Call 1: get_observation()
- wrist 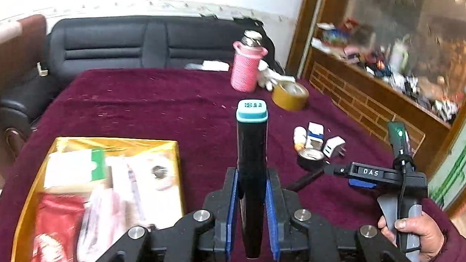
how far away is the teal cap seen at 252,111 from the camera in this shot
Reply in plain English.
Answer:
Estimated at 3.7 inches.
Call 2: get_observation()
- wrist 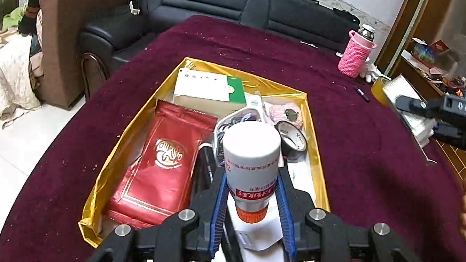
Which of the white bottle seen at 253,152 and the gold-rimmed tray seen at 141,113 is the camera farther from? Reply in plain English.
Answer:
The gold-rimmed tray is the more distant one.
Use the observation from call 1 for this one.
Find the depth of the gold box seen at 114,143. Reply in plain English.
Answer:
The camera is 11.9 inches from the gold box seen at 114,143.
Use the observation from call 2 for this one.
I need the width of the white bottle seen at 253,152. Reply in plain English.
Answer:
Best guess: 1.1 inches.
